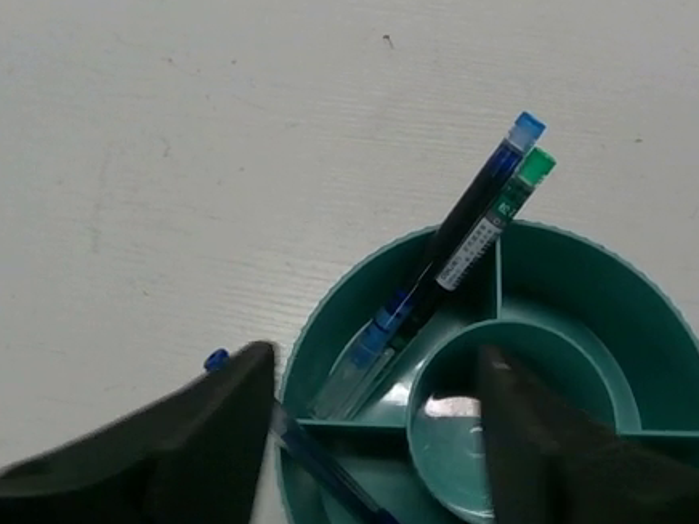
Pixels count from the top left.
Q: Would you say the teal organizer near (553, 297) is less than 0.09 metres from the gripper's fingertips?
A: No.
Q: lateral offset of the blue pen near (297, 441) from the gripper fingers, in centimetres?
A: 2.7 centimetres to the left.
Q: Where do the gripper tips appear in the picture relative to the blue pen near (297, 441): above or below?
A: Above.
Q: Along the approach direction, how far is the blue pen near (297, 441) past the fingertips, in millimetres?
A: 9 millimetres.
